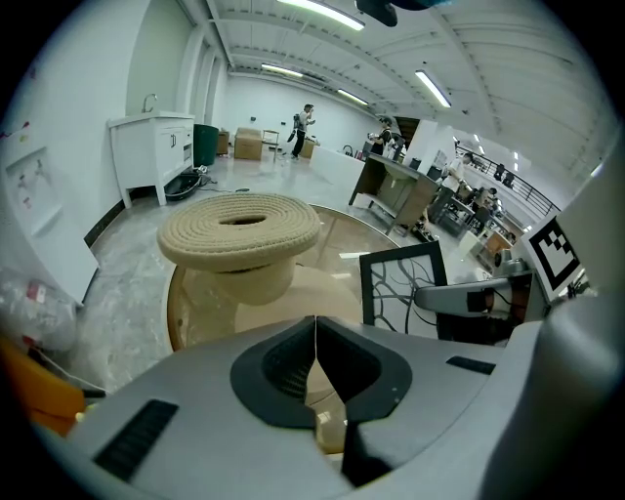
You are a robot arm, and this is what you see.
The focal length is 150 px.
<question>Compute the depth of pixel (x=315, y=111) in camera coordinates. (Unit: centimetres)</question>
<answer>about 405.0 cm</answer>
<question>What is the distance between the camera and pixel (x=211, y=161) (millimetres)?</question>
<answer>about 2005 mm</answer>
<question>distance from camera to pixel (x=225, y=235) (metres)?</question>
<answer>about 0.144 m</answer>
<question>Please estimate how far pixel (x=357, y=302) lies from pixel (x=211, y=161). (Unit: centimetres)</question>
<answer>about 291.7 cm</answer>
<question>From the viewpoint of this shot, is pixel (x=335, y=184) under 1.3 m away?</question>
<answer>no</answer>
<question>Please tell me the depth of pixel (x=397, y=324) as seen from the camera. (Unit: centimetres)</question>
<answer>about 16.0 cm</answer>
